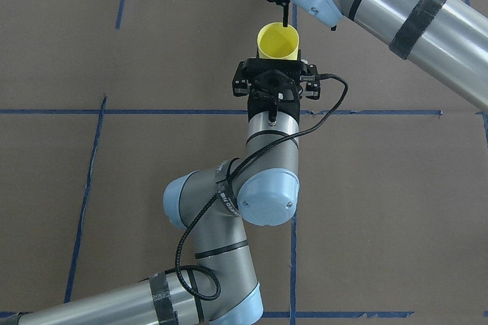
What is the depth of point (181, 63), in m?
0.936
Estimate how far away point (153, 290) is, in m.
0.543
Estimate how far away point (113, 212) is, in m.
0.820
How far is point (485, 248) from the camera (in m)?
0.798
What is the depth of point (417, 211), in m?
0.825
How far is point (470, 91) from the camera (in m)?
0.429
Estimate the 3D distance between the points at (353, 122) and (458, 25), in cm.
48.8
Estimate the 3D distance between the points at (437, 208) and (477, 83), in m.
0.452
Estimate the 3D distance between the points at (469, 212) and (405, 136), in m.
0.195
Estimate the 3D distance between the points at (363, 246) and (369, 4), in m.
0.490
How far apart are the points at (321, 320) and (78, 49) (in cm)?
76.8
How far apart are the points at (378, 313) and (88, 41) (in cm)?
83.6
